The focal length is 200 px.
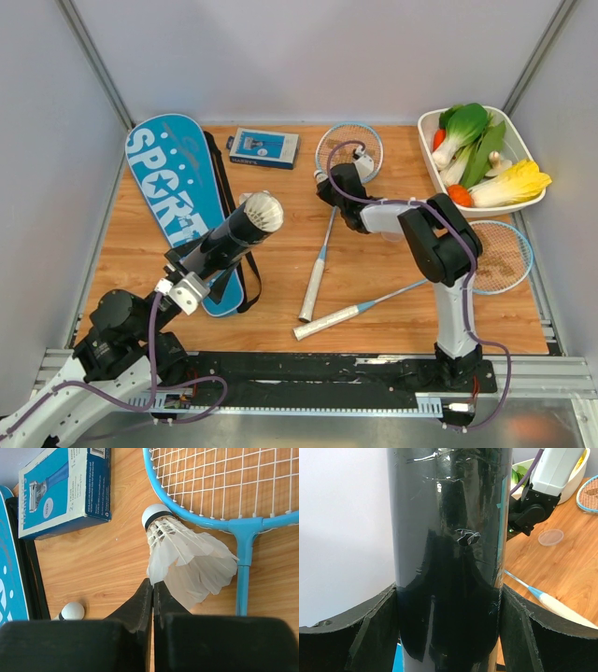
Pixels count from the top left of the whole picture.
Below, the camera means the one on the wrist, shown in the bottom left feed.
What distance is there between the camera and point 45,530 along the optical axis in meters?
0.274

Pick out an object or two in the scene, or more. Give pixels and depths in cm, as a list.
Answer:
- shuttlecock (181, 553): 12.0 cm
- racket (244, 530): 12.9 cm

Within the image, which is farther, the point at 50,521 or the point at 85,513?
the point at 50,521

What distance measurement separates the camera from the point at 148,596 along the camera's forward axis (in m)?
0.108

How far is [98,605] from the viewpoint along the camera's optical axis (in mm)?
242

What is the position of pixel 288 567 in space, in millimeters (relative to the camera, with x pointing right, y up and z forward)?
(86, -4, 123)

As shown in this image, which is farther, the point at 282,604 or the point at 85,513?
the point at 85,513

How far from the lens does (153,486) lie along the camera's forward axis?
0.180 metres

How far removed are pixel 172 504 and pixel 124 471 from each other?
0.290 feet

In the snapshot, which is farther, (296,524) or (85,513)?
(85,513)

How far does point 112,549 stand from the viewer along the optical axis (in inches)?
9.05

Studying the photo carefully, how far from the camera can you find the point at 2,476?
17.78 inches

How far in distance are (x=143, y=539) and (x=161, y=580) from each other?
8.4 cm

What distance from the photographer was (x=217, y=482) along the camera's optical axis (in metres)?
0.149

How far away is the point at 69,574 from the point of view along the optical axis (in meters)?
0.287

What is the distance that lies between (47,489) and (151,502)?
168 millimetres

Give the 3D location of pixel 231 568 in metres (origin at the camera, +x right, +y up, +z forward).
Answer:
(0.053, -0.006, 0.130)

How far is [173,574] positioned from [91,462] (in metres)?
0.163
